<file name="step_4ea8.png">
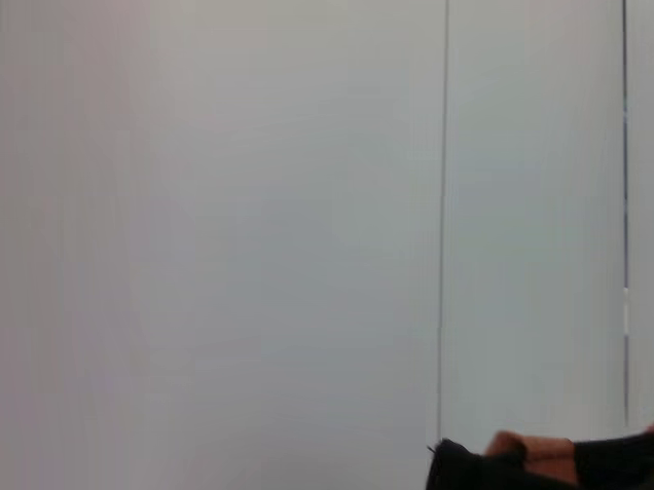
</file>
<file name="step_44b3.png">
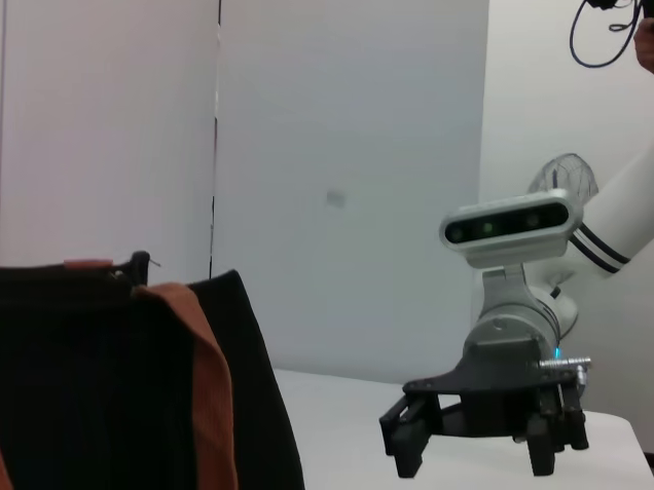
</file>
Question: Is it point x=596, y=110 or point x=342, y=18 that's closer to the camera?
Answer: Point x=342, y=18

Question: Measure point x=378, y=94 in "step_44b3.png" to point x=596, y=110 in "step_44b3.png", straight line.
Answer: 1.638 m

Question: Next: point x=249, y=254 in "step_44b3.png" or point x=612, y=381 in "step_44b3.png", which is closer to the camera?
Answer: Point x=249, y=254 in "step_44b3.png"

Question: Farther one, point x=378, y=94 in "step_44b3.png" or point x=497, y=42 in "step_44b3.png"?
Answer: Point x=497, y=42 in "step_44b3.png"

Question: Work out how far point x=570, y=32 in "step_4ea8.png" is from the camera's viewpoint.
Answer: 0.743 m

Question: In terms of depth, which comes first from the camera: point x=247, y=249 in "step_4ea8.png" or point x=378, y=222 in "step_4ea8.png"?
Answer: Point x=247, y=249 in "step_4ea8.png"

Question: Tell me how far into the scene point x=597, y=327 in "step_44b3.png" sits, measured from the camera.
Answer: 2.236 m

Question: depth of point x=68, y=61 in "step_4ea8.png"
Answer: 0.386 m

